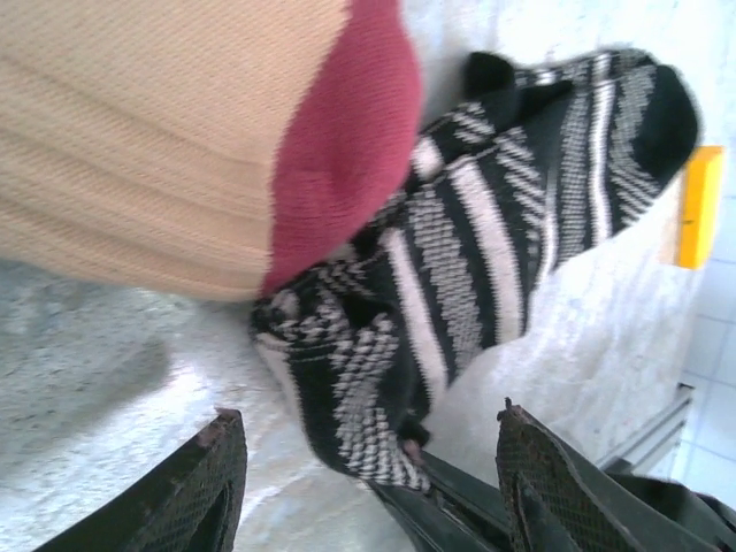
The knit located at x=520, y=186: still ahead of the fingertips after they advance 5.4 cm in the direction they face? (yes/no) Yes
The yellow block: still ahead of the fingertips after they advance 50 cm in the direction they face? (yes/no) No
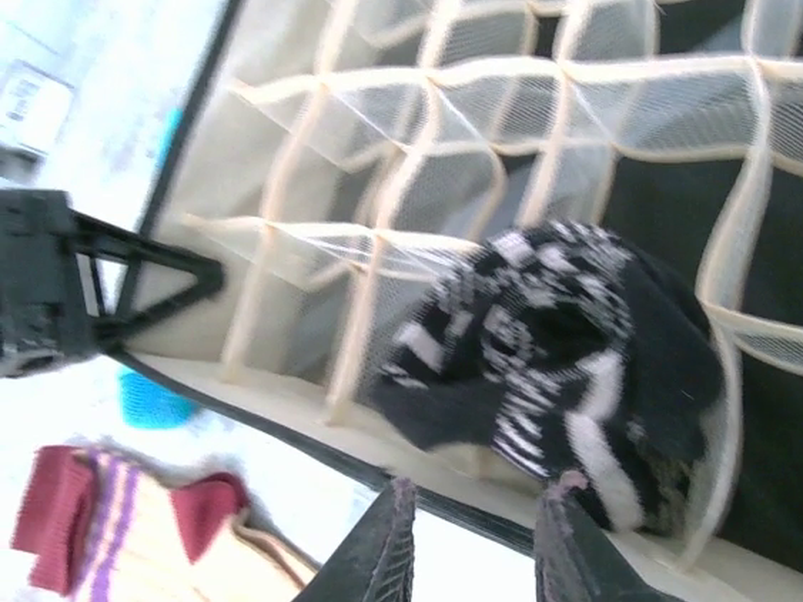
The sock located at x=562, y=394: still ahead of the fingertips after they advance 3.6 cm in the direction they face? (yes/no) Yes
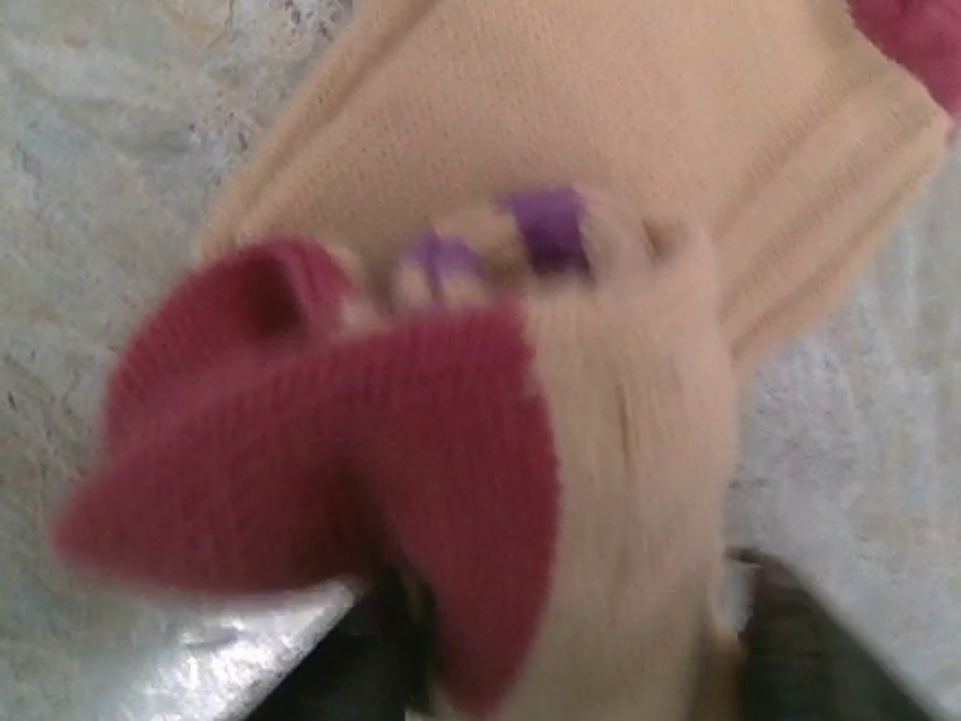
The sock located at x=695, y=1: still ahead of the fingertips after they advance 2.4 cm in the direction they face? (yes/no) Yes
